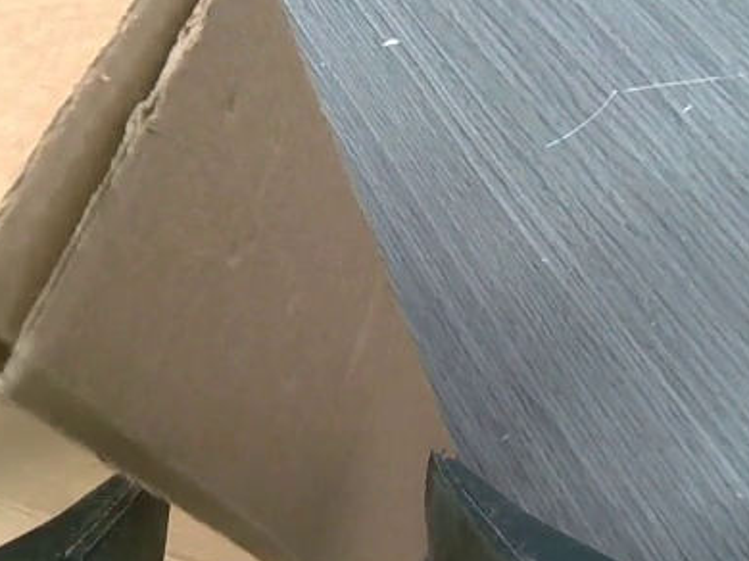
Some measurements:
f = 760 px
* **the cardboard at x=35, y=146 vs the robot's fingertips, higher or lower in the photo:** higher
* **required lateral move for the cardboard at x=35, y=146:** left
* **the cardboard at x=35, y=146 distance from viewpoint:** 7 centimeters
